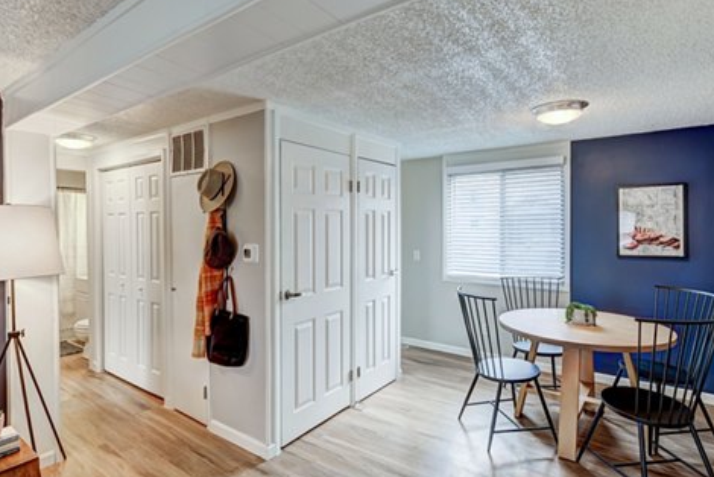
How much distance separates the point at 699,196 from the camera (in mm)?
3341

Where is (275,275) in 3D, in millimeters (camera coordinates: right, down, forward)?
(-524, 237, 2601)

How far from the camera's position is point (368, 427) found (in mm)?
2975

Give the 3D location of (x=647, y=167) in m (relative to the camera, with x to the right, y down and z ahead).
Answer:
(2.54, -0.62, 3.55)

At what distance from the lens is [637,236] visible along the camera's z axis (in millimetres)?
3589

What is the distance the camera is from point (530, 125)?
3236 millimetres

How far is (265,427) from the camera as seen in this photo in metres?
2.59

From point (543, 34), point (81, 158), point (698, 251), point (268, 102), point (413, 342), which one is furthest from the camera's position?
point (413, 342)

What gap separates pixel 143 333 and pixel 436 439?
2.63m

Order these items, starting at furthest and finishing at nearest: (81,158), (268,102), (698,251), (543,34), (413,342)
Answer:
1. (413,342)
2. (81,158)
3. (698,251)
4. (268,102)
5. (543,34)

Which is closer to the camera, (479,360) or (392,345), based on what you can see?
(479,360)

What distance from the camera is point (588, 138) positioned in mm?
3760

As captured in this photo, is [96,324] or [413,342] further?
[413,342]

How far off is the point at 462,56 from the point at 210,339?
7.52 ft

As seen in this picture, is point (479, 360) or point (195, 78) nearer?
point (195, 78)

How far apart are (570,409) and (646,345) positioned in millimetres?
598

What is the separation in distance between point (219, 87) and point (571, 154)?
3.24m

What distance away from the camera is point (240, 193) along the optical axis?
2692 mm

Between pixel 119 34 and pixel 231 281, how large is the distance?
1631 millimetres

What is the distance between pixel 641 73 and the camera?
2.14 m

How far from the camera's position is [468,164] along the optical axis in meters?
4.41

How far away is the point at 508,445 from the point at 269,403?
62.6 inches

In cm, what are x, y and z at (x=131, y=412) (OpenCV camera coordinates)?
(-179, 137, 321)
